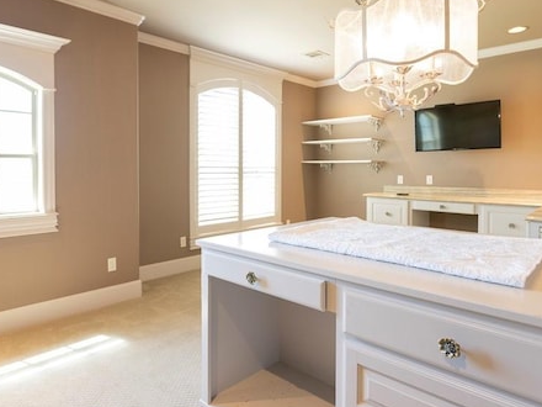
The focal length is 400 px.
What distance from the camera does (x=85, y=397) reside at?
2.00m

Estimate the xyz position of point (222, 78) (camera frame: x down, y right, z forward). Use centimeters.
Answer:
(-155, -62, 494)

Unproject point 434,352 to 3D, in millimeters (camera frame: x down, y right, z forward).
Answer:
(398, 433, 1099)

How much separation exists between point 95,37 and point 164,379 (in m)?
2.75

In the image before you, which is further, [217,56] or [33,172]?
[217,56]

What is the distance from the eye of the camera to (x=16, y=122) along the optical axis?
2885 millimetres

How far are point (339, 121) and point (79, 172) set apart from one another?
12.4 feet

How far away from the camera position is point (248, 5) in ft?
11.2

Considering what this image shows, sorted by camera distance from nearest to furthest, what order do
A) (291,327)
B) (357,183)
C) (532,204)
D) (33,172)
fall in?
(291,327) → (33,172) → (532,204) → (357,183)

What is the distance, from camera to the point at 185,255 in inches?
181

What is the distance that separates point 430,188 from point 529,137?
116 centimetres

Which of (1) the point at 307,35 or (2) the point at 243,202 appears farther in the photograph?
(2) the point at 243,202

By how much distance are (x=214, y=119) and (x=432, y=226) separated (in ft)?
9.82

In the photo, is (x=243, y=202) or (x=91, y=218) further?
(x=243, y=202)

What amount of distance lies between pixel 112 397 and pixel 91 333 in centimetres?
90

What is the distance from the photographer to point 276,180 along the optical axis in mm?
5844

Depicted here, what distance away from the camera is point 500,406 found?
101cm

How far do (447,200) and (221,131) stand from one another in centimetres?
273

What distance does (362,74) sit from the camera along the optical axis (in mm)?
2260

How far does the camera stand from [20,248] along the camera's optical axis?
285cm

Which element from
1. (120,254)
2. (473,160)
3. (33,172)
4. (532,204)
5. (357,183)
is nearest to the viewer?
(33,172)

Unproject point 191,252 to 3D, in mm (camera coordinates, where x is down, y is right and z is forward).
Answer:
(583, -957, 4682)

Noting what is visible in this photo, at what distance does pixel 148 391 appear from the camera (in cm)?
209
